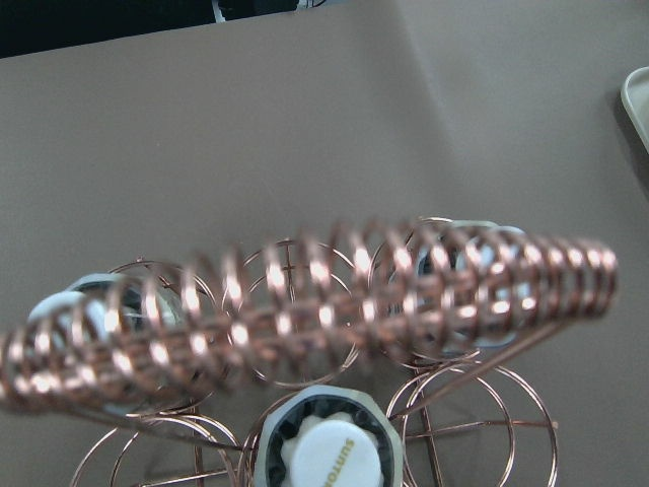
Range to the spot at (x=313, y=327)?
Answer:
0.172 m
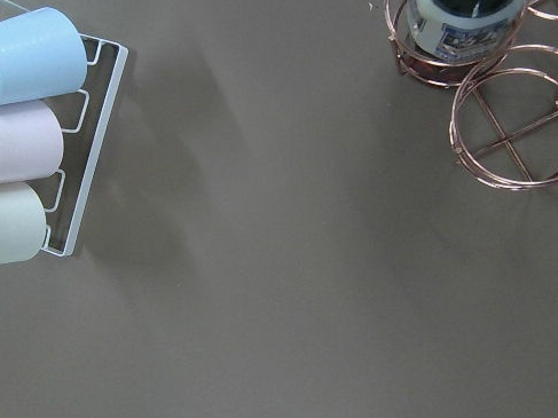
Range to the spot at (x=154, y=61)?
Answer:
0.530 m
